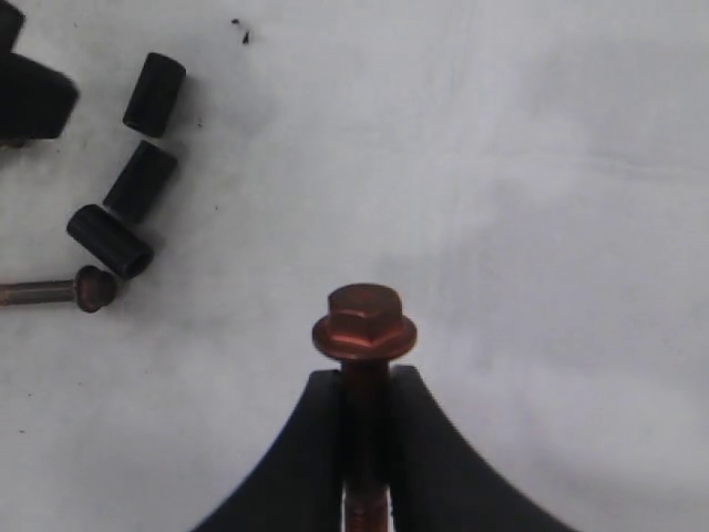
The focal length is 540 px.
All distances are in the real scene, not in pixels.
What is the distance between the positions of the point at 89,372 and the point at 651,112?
27.6 centimetres

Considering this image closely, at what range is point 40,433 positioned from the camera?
240 millimetres

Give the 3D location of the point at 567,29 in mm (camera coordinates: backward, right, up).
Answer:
(-249, 96, 97)

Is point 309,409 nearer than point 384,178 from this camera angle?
Yes

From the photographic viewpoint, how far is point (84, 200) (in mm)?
249

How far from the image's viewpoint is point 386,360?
92 millimetres

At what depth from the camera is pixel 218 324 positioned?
0.242 metres

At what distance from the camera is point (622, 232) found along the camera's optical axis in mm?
239

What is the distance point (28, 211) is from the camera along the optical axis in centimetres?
25.0

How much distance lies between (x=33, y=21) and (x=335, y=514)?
271 mm

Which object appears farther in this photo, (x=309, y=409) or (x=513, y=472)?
(x=513, y=472)

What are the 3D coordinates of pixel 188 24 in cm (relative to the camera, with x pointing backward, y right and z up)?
(-25.5, -7.8, 10.2)

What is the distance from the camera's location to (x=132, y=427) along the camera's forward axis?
0.785 feet

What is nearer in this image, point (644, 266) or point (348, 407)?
point (348, 407)

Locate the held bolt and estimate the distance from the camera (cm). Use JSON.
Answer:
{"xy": [363, 324], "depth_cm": 9.1}

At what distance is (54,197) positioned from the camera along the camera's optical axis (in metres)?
0.250

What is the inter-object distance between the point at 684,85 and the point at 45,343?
307 mm

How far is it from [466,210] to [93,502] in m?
0.207
